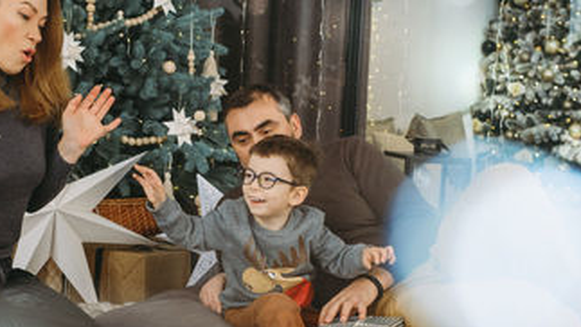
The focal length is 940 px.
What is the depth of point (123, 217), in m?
3.65
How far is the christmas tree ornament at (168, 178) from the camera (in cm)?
362.5
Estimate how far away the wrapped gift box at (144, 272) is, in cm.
350.6
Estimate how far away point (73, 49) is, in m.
3.49
